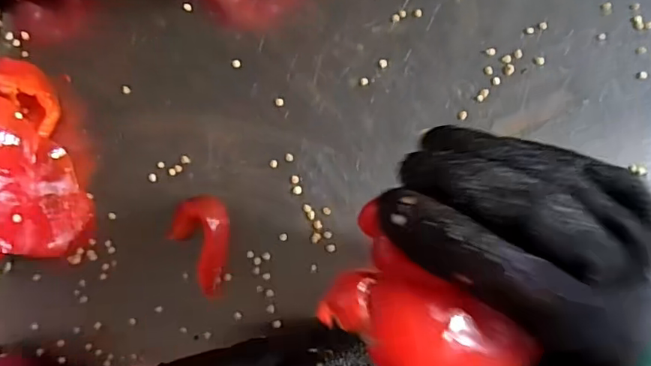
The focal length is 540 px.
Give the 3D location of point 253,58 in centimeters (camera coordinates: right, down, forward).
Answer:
(-5.0, -8.6, 37.2)

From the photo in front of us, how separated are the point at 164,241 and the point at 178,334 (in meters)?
0.061

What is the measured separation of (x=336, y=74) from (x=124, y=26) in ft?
0.515

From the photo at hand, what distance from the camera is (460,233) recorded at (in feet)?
0.628

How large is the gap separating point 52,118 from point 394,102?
9.11 inches

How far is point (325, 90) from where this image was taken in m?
0.363

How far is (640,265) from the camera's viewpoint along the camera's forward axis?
0.638 feet

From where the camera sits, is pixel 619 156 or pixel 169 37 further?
pixel 169 37

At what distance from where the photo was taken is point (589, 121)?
342 millimetres

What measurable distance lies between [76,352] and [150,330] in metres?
0.052

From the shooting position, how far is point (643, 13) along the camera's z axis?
1.139 ft

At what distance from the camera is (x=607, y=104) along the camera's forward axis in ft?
1.121

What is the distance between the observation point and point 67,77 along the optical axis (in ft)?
1.254

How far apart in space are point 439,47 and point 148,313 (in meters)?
0.260

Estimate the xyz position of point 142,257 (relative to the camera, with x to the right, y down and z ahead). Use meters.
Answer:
(-0.122, 0.050, 0.360)

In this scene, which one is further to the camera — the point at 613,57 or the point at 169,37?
the point at 169,37

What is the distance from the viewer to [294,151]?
1.178 feet

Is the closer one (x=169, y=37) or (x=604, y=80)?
(x=604, y=80)

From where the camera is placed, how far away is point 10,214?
0.332 m

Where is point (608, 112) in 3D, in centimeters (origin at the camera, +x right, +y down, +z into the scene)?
(17.9, -4.4, 34.1)

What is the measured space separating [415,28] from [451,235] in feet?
0.697
